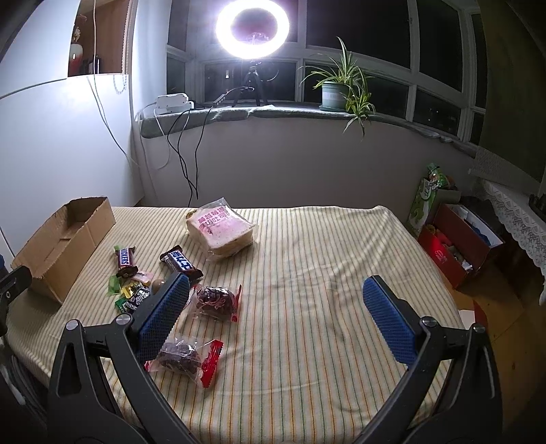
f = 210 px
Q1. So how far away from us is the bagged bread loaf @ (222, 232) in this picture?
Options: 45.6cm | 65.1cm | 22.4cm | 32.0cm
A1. 32.0cm

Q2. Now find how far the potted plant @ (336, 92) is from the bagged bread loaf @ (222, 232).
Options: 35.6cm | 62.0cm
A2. 62.0cm

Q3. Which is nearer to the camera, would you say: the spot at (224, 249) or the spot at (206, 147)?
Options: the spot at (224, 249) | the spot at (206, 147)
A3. the spot at (224, 249)

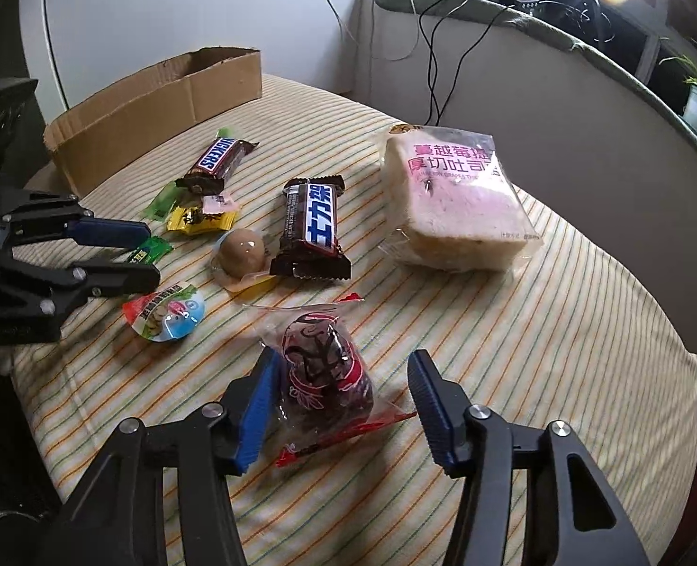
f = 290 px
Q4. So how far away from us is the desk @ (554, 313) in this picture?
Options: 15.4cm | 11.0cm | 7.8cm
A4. 15.4cm

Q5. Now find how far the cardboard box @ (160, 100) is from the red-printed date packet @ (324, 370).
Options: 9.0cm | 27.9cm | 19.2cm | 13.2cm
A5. 27.9cm

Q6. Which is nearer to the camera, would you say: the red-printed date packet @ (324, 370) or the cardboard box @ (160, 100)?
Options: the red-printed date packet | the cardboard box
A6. the red-printed date packet

